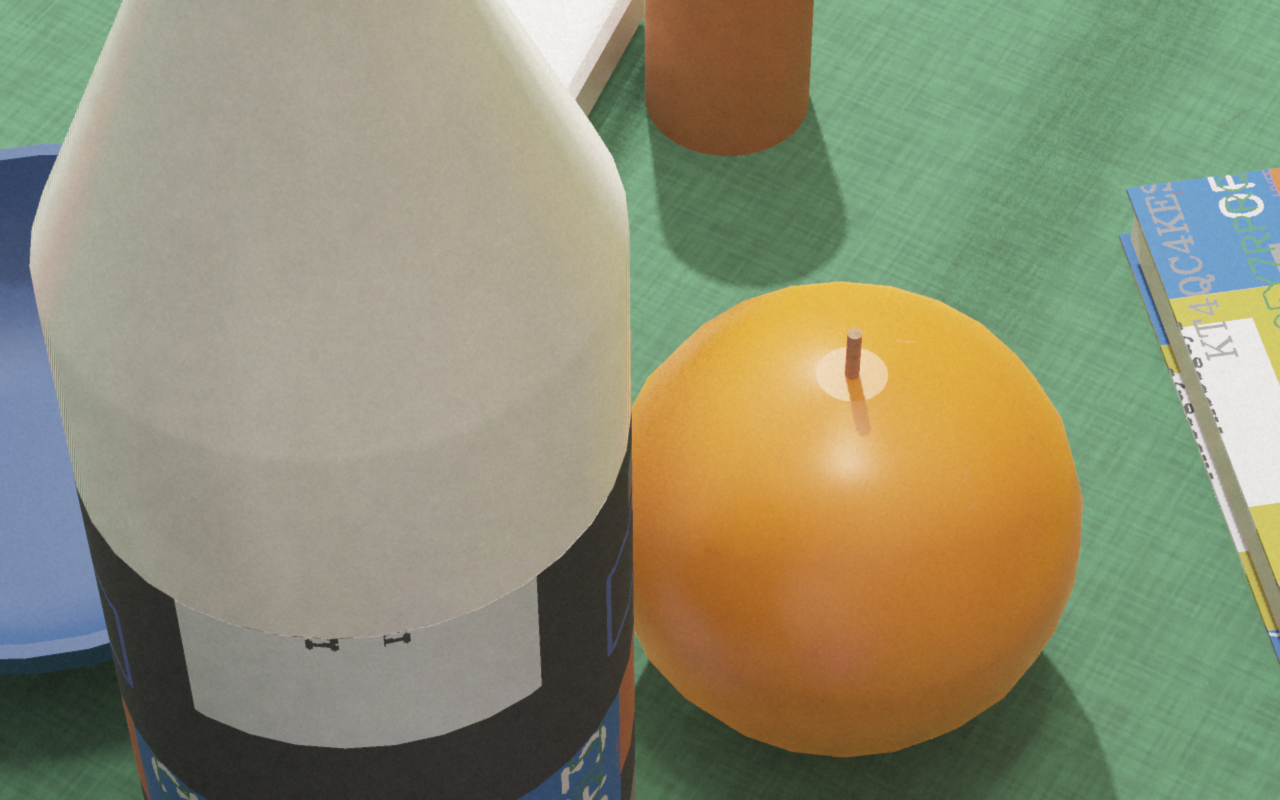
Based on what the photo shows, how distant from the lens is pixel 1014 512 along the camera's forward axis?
53.5 cm

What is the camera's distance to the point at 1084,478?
62.2 cm

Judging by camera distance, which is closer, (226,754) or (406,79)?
(406,79)

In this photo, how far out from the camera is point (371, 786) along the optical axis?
43.8 cm

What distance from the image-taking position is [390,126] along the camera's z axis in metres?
0.369

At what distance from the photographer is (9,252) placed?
0.639 meters

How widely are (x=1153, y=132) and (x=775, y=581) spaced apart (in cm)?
19.7

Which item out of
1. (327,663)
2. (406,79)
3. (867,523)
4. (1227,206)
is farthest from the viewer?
(1227,206)

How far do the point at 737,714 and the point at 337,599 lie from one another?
156 millimetres

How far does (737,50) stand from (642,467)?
0.138 meters

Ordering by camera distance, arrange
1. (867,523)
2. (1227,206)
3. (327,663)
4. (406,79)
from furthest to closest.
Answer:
1. (1227,206)
2. (867,523)
3. (327,663)
4. (406,79)

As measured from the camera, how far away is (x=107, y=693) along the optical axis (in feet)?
1.936

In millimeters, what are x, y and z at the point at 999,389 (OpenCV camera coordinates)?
(61, -2, 544)

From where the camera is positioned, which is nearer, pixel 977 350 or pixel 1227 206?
pixel 977 350

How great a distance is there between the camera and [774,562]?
1.733 feet

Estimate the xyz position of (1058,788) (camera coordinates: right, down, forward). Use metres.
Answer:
(0.075, 0.069, 0.576)

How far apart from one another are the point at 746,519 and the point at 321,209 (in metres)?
0.173

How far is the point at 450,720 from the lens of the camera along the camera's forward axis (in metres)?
0.431

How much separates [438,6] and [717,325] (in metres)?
0.195

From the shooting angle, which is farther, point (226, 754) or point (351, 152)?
point (226, 754)

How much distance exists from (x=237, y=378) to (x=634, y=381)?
26.2cm

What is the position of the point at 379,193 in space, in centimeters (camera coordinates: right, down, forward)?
(-3.0, -2.4, 37.2)

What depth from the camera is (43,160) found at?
2.080ft
